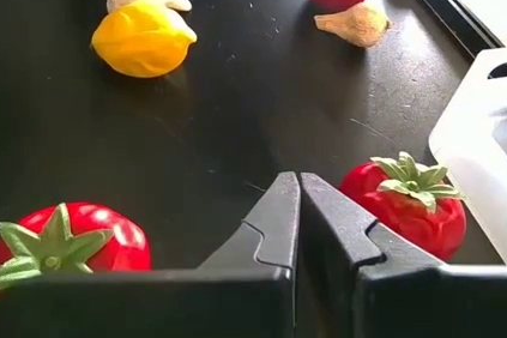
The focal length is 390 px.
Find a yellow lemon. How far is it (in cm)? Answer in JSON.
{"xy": [144, 37], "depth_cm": 26.3}
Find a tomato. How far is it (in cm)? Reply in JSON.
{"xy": [397, 187], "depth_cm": 19.6}
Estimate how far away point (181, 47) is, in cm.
28.0
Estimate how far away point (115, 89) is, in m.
0.282
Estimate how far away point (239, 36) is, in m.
0.344
